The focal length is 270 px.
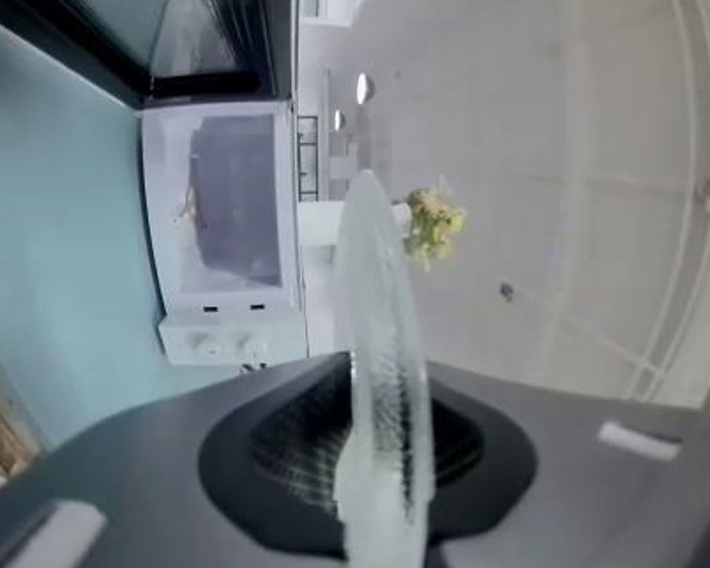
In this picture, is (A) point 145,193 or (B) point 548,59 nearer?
(A) point 145,193

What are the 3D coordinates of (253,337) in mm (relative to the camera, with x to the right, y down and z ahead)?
(-158, 88, 407)

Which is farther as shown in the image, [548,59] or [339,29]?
[339,29]

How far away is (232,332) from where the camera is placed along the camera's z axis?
1.315 ft

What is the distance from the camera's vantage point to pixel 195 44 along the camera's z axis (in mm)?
165

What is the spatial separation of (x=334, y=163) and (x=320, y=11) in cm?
328.8

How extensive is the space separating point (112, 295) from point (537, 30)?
3609 millimetres

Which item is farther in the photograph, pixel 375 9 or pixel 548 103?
pixel 375 9

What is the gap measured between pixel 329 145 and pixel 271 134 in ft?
20.790

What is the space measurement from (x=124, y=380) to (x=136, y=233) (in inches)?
8.10

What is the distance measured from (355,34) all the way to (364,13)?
72.5 centimetres

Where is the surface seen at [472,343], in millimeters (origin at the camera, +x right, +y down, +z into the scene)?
(1708, 911, 3775)

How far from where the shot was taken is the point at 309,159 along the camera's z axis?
6369 millimetres

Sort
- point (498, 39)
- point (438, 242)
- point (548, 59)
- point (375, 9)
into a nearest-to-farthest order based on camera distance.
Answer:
point (438, 242) → point (548, 59) → point (498, 39) → point (375, 9)

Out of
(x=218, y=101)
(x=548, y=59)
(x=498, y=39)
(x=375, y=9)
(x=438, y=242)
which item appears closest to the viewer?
(x=218, y=101)

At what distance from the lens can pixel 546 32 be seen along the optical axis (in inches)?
60.15

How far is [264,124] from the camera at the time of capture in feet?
1.053

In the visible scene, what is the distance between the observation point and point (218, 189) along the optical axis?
0.347m

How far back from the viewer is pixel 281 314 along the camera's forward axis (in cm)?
42.6

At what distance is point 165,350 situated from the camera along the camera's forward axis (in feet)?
1.327

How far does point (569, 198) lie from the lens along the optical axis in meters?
2.050

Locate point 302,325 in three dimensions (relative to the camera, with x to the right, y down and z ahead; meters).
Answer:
(-0.083, 0.068, 0.429)

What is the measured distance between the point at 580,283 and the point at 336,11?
5794 mm
